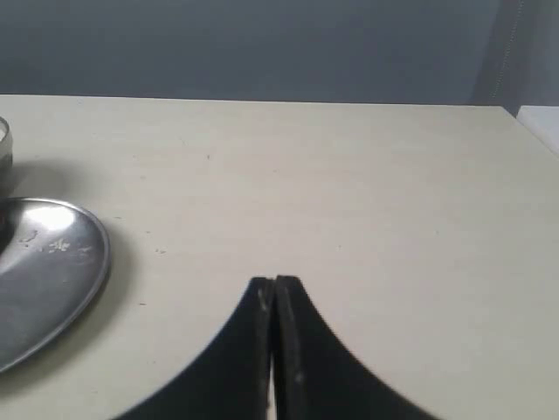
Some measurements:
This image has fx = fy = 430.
### Is point column 32, row 227 less than 0.29 metres out from the lens? Write 1 for yes and 0 for no.
0

### Is point column 534, row 108 less than 1 metre out from the lens? Write 1 for yes and 0 for no.
1

### Is point column 239, row 37 less than 0.4 metres out from the lens? Write 1 for yes and 0 for no.
0

### Is point column 189, row 29 less than 1 metre out from the lens? Write 1 for yes and 0 for no.
1

